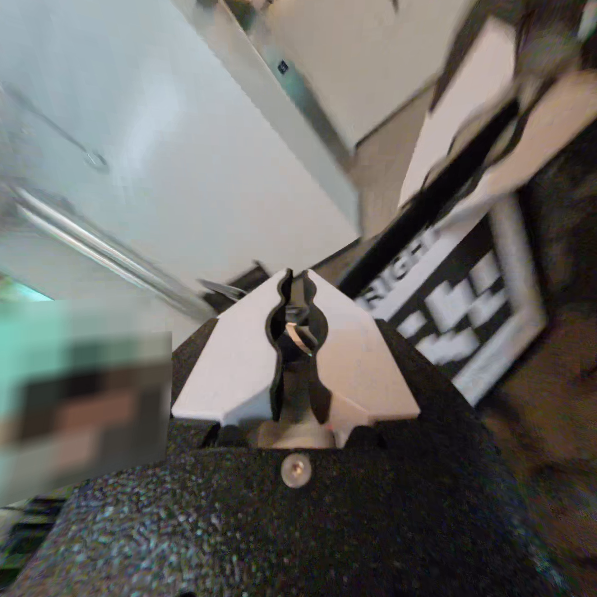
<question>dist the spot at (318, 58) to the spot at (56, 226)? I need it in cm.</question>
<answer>Straight line: 405.2 cm.</answer>
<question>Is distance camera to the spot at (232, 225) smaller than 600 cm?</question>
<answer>Yes</answer>
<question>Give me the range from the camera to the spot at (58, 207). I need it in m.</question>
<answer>Close to 2.542 m.</answer>
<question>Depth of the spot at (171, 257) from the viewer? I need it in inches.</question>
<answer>About 117.0 in.</answer>
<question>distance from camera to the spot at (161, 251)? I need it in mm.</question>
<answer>2921 mm.</answer>
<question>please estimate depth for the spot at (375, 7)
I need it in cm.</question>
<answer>318.4 cm.</answer>
